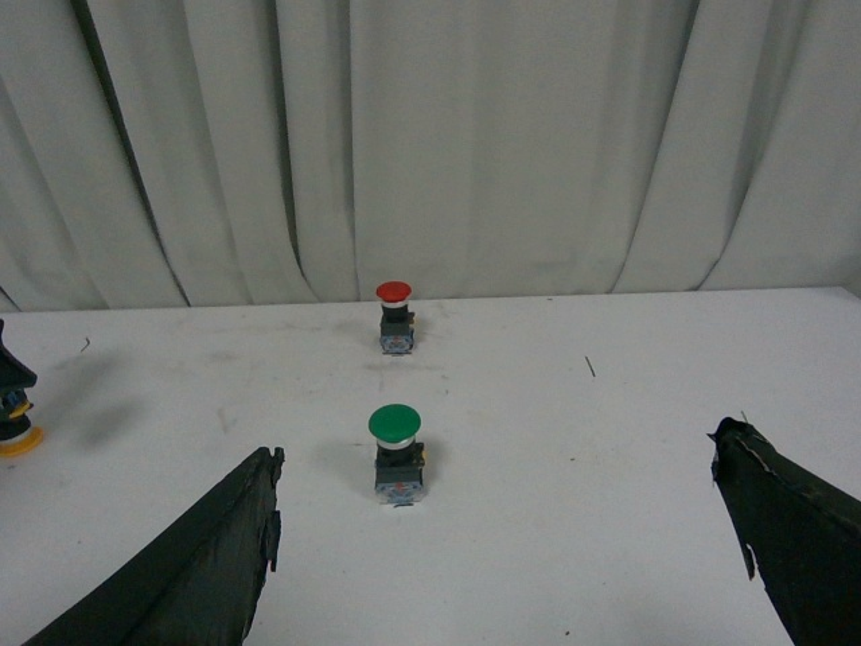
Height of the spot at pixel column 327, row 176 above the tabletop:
18 centimetres
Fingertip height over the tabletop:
26 centimetres
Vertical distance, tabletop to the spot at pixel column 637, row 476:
0 centimetres
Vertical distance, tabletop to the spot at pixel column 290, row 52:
30 centimetres
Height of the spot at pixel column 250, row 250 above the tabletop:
9 centimetres
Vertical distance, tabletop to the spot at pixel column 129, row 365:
0 centimetres
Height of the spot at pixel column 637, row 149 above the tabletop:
20 centimetres
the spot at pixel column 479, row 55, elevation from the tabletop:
29 centimetres
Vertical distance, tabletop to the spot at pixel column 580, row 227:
10 centimetres
